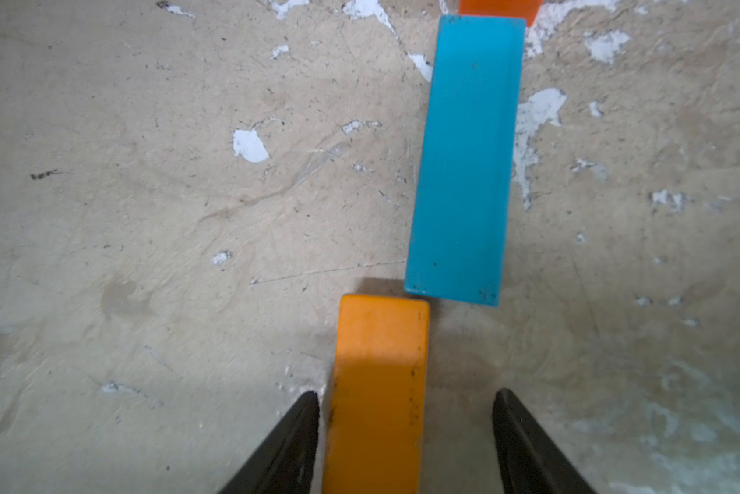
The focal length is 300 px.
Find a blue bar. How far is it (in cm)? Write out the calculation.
Location: (467, 159)
Endpoints: (451, 299), (479, 16)
Apparent size = sqrt((479 - 451)**2 + (299 - 16)**2) = 284 px
True size ~ 8.9 cm
Depth = focal length * true size / apparent size = 300 * 8.9 / 284 = 9.4 cm
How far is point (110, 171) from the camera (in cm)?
12.4
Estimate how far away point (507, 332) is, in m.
0.101
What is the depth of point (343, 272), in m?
0.109
